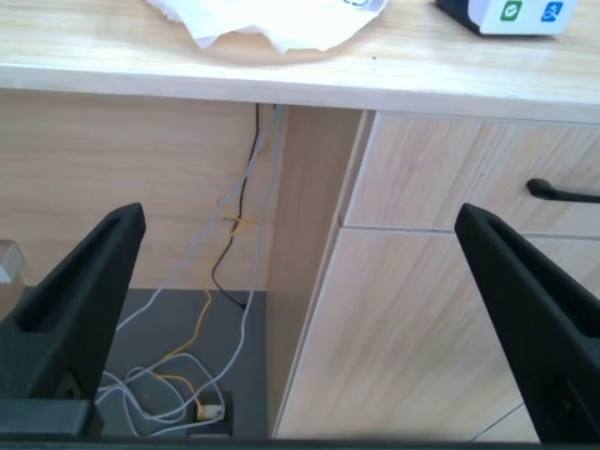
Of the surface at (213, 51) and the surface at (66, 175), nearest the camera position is the surface at (213, 51).
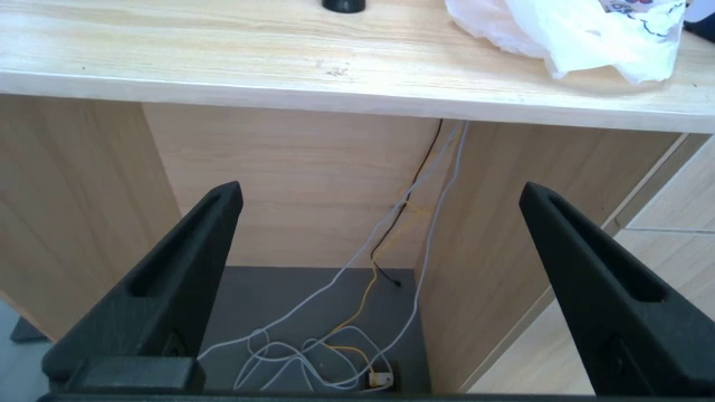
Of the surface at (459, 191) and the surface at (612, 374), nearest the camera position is the surface at (612, 374).
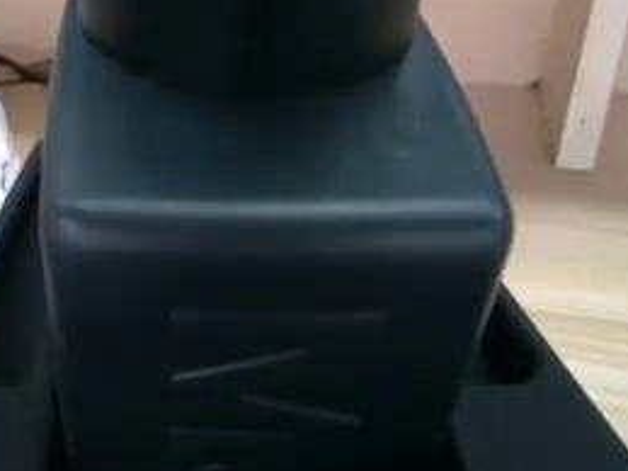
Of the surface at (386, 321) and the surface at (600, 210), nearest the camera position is the surface at (386, 321).
